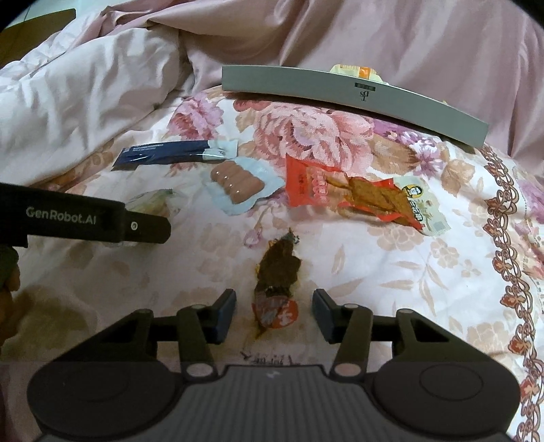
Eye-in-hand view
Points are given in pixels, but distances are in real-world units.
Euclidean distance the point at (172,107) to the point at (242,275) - 37.9cm.
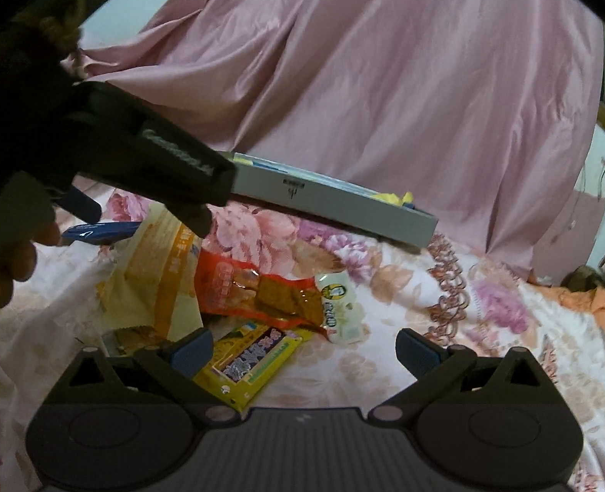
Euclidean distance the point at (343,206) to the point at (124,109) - 25.4cm.
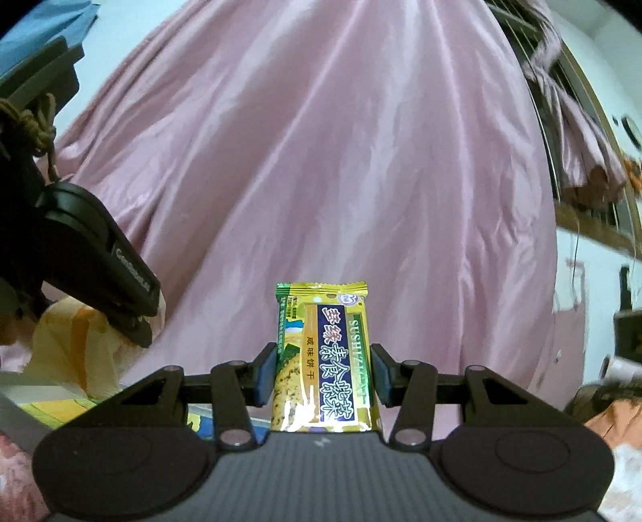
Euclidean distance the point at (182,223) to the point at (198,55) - 43.5cm.
